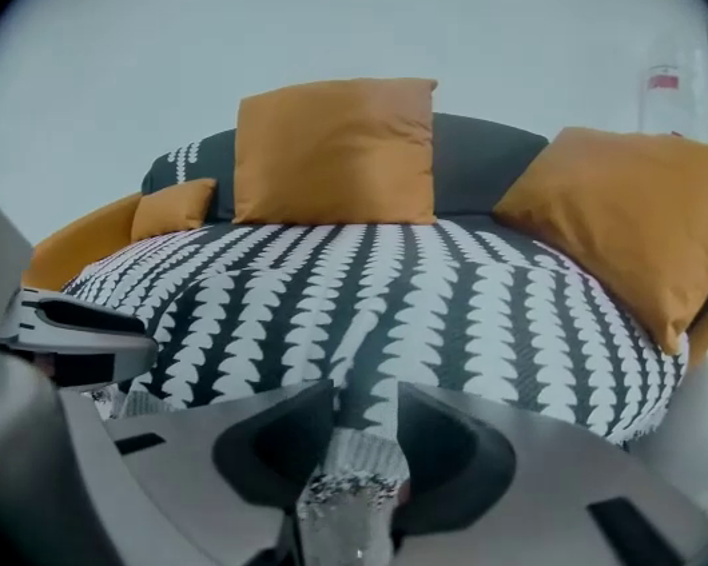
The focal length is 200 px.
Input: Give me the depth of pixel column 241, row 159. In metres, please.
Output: Around 0.430 m.
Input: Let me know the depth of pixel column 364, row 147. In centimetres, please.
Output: The camera is 34.1 cm from pixel column 364, row 147.
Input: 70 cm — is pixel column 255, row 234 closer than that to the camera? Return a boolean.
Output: True
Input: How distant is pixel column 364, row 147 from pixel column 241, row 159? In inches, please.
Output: I'd say 12.6 in.
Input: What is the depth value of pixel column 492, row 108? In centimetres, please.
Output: I'd estimate 40.0 cm.
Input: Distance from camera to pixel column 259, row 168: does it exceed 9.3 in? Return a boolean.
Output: True
